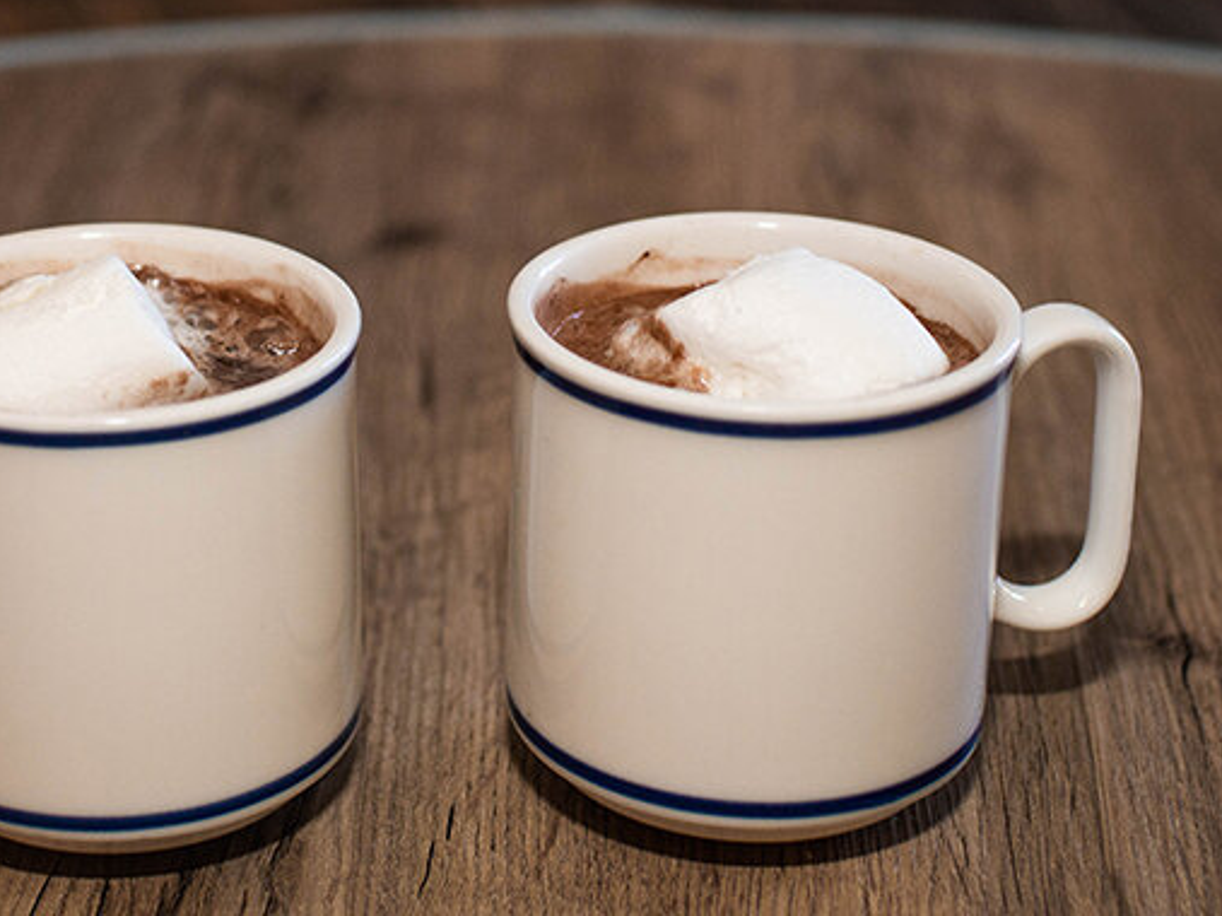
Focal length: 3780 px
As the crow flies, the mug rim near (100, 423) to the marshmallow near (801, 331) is 11.5 centimeters.
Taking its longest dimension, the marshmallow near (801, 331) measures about 4.6 centimeters.
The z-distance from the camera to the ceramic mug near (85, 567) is 60.2 centimeters.
